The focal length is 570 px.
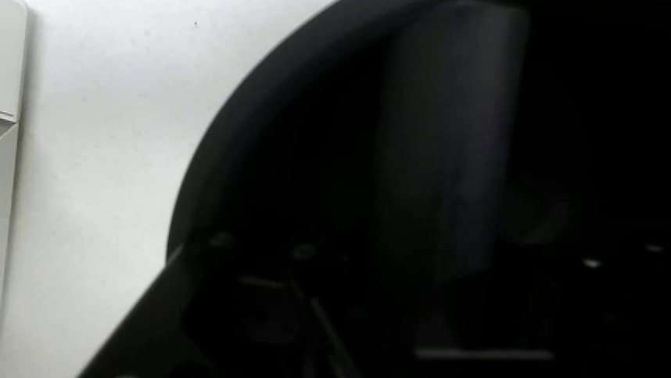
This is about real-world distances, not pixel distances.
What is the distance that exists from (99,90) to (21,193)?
13.1 centimetres

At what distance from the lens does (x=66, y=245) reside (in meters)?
0.53

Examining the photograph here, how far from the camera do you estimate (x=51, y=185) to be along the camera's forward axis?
1.636ft

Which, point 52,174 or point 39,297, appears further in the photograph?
point 39,297

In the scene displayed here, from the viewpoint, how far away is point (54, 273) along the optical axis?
21.43 inches

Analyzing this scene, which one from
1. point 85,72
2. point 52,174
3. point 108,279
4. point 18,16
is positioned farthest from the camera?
point 108,279

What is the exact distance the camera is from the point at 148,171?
495 millimetres

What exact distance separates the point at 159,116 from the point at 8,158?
12.6 centimetres

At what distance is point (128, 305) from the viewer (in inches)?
22.31

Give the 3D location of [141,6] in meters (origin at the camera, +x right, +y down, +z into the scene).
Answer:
(-0.148, -0.140, 0.426)

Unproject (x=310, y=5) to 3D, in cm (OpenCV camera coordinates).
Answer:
(-1.9, -14.0, 43.2)

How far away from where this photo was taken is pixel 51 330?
22.78 inches

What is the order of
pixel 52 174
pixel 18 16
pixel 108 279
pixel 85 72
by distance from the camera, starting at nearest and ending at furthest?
pixel 18 16 → pixel 85 72 → pixel 52 174 → pixel 108 279

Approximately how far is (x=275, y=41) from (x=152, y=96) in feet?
0.37

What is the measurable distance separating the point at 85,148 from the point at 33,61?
0.08m

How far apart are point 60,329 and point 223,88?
318 mm

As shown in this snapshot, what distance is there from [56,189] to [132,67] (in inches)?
5.51

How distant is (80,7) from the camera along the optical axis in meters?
0.42

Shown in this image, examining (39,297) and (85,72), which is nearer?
(85,72)

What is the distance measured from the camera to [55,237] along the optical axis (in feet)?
1.72

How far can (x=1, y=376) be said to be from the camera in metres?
0.61

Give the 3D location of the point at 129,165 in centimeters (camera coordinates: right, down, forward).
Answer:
(-18.1, -2.1, 49.1)

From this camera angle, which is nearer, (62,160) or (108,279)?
(62,160)
